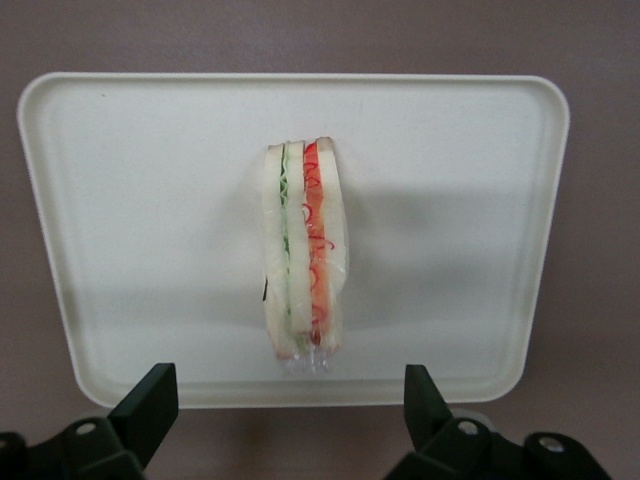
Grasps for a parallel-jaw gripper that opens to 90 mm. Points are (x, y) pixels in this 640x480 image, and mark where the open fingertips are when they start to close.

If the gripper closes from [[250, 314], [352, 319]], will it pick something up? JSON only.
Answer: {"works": true}

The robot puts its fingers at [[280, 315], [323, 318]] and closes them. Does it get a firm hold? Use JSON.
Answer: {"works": false, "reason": "too_narrow"}

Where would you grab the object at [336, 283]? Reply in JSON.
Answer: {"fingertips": [[259, 336], [363, 260]]}

